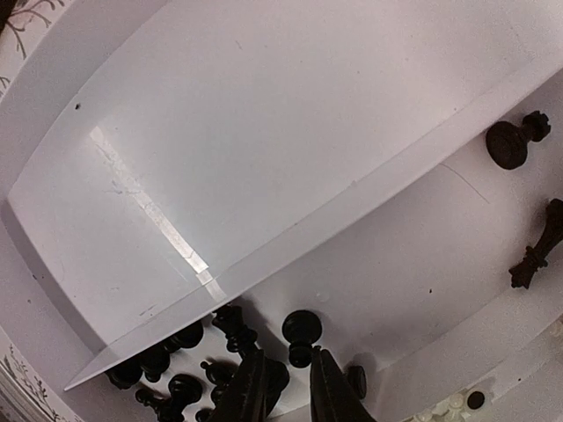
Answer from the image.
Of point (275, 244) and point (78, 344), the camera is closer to point (275, 244).
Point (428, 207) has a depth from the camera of 100 mm.
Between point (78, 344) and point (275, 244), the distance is 128 mm.
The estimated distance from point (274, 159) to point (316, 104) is 24 mm.
